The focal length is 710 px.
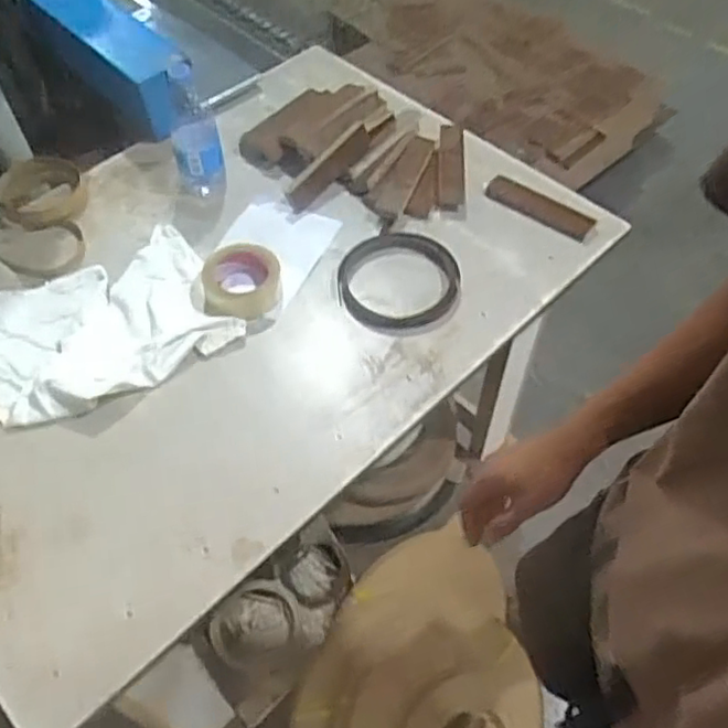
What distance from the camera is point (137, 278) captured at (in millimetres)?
1000

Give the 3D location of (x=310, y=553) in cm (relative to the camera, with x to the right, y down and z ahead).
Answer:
(-10.2, 36.1, 135.9)

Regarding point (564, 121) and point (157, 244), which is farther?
point (564, 121)

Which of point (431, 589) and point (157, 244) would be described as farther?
point (431, 589)

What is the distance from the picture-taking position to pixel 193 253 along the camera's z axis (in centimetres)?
105.9

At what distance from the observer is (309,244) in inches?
41.22

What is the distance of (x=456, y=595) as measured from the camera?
4.298ft

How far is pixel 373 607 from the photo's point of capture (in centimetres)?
127.7

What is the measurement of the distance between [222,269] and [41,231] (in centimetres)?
30.4

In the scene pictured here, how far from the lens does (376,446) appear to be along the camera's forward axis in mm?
863

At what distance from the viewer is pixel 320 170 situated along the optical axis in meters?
1.111

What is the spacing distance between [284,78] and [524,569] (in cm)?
94.4

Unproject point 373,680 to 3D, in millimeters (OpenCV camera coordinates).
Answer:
(17, 564, 1272)

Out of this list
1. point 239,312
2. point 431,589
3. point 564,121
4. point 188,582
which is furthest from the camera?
point 564,121

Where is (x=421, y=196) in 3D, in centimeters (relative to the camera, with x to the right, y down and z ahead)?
(9.1, -26.3, 112.1)

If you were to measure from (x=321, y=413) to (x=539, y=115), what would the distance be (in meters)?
1.722

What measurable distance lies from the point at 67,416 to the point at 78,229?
13.49 inches

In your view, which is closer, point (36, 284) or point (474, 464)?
point (36, 284)

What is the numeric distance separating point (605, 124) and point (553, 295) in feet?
4.935

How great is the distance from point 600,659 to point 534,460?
202 mm

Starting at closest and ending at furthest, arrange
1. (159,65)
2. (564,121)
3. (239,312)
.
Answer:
(239,312) → (159,65) → (564,121)

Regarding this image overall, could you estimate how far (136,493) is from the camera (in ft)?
2.695

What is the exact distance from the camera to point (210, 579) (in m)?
0.774
